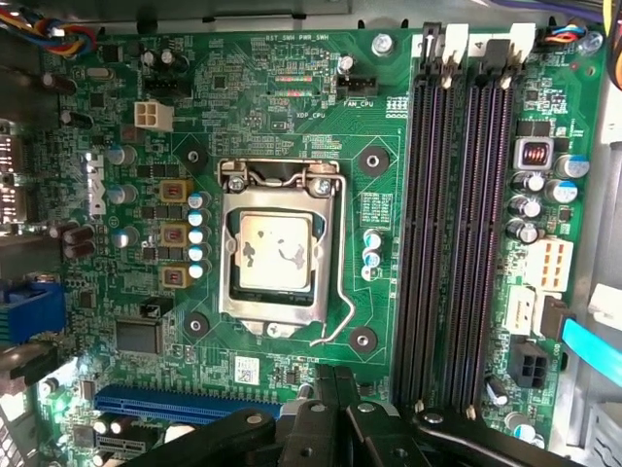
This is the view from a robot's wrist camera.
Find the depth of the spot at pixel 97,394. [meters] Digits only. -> 0.172
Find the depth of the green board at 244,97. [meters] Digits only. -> 0.152
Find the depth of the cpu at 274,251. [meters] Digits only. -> 0.153
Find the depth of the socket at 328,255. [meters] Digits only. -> 0.152
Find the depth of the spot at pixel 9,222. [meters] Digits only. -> 0.169
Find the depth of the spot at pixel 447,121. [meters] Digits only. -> 0.138
